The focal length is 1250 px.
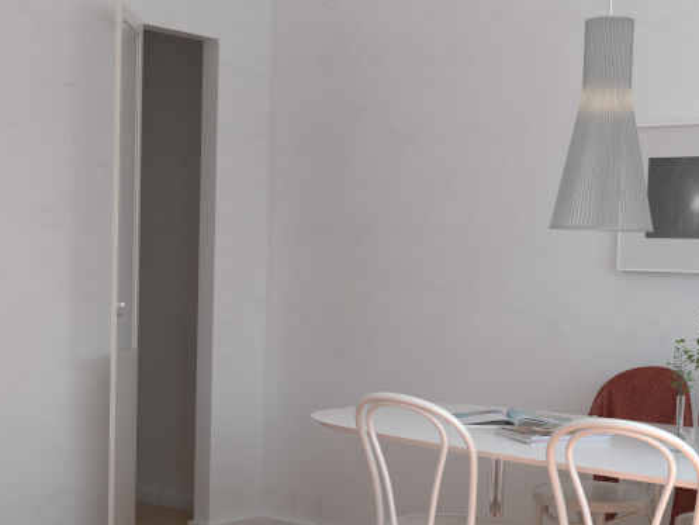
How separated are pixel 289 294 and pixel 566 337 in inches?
57.4

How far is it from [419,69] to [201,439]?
188 cm

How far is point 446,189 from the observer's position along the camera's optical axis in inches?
201

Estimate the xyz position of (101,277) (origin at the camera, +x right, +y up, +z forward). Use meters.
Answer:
(-1.00, -0.06, 5.05)

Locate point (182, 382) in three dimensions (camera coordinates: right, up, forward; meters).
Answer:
(-0.83, -0.59, 6.14)

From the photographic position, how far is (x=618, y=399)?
14.3ft

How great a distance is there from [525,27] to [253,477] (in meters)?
2.37

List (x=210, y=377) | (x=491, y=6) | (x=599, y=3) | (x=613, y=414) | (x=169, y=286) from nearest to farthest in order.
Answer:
(x=613, y=414) < (x=599, y=3) < (x=491, y=6) < (x=210, y=377) < (x=169, y=286)

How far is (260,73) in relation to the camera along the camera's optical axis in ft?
18.7

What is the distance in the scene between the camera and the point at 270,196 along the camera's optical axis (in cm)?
576

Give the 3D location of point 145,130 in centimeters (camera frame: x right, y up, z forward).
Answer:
(-102, 66, 634)

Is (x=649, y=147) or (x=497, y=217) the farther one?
(x=497, y=217)

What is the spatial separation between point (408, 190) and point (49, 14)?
1.58 meters

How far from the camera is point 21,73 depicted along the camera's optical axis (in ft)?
15.6

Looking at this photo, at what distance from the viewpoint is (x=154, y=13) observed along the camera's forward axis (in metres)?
5.24

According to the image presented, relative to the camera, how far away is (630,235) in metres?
4.51

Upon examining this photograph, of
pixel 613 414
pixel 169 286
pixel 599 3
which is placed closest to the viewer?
pixel 613 414

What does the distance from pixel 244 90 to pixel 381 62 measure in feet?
2.22

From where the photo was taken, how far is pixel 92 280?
5.02 meters

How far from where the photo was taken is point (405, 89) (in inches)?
207

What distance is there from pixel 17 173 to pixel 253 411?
5.34ft

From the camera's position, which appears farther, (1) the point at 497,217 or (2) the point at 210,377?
(2) the point at 210,377

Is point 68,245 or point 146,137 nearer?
point 68,245
